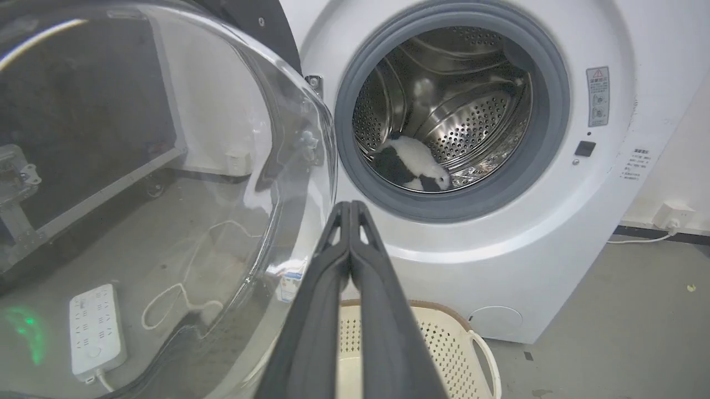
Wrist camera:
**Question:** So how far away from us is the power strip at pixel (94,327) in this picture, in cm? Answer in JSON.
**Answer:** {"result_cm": 58.1}

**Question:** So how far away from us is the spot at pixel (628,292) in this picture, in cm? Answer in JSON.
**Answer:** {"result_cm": 76.3}

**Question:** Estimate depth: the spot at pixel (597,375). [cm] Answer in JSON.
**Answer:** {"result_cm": 56.4}

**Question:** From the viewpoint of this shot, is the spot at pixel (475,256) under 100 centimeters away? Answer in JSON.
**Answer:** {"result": true}

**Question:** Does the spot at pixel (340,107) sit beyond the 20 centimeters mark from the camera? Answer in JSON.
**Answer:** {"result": true}

